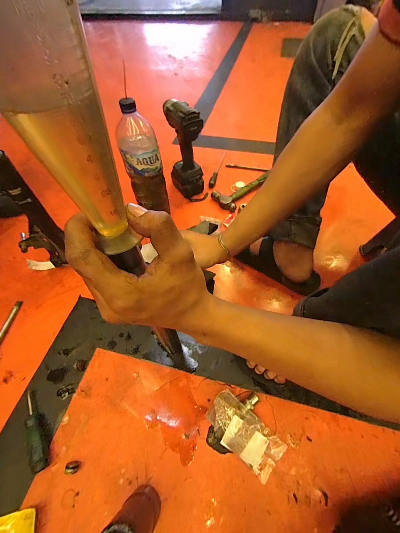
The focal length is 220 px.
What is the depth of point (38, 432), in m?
0.380
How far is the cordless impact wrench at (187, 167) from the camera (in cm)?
66.0
